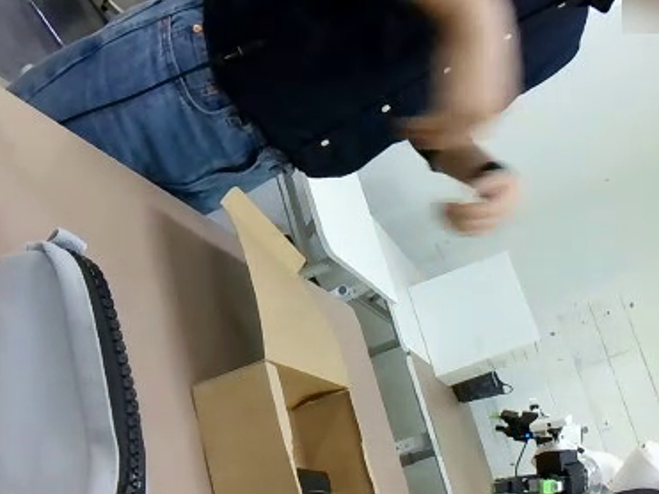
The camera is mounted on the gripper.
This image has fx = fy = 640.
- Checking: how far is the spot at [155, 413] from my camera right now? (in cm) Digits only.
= 53.8
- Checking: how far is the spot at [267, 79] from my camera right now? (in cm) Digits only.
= 73.1
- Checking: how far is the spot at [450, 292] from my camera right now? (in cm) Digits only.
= 239.8
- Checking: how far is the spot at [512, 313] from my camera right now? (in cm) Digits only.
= 230.2
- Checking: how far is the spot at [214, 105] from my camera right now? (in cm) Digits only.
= 76.1
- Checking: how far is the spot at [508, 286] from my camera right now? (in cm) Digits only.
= 232.2
